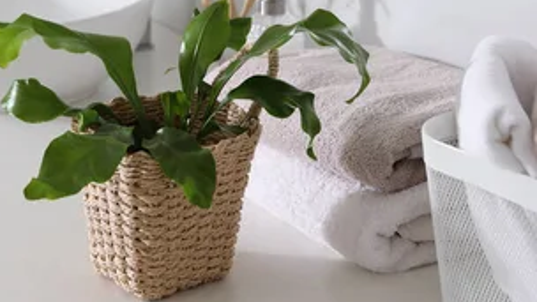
Say how far the folded white towel @ x=345, y=211 is from the stack of towels @ x=357, y=158.
=> I'd say 0.05 m.
